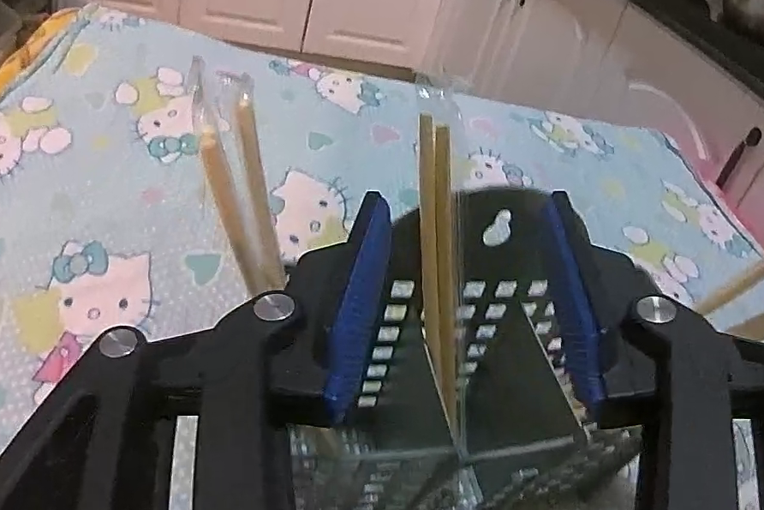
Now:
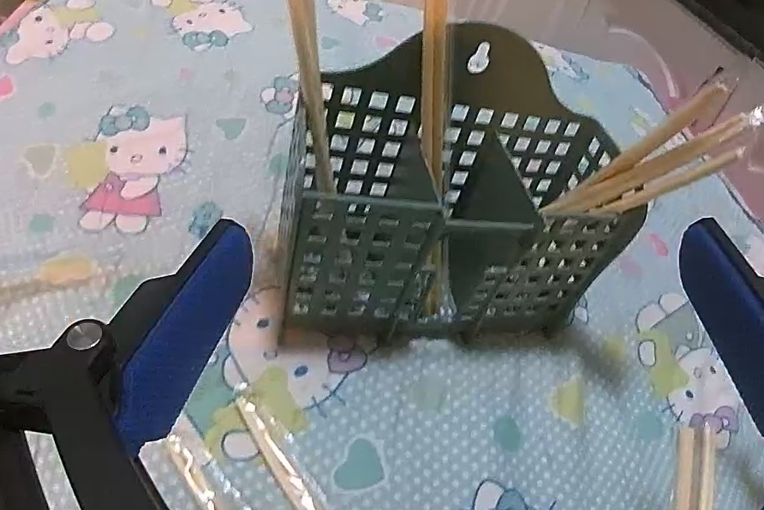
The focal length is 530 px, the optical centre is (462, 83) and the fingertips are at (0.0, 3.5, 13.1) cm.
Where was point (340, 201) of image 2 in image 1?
[331, 455]
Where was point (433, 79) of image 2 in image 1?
[437, 265]
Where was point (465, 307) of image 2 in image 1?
[489, 496]
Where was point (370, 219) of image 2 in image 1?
[364, 464]
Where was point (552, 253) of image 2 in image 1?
[594, 448]
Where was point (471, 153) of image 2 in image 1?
[490, 327]
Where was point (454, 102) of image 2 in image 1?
[466, 281]
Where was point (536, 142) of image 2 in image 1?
[570, 303]
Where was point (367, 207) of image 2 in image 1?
[359, 456]
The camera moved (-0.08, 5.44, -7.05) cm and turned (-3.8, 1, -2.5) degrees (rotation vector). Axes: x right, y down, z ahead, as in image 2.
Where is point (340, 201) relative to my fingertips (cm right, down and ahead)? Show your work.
In image 1: (331, 455)
Lens distortion: too large to triangulate
Depth by eye ~ 20.0 cm
Right of the camera ~ -4.8 cm
Down from the camera ~ 4.6 cm
Offset = (right, down, depth) - fingertips = (-4.8, 4.6, 20.0) - (0.0, 3.5, 13.1) = (-4.8, 1.1, 6.9) cm
Is that point where the fingertips would close? no
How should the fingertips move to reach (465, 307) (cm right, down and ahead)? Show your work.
In image 1: (489, 496)
Lens distortion: too large to triangulate
Depth by eye ~ 26.6 cm
Right of the camera ~ 0.2 cm
Down from the camera ~ 12.0 cm
Offset = (right, down, depth) - fingertips = (0.2, 12.0, 26.6) - (0.0, 3.5, 13.1) = (0.2, 8.5, 13.5) cm
Is that point where the fingertips would close? no
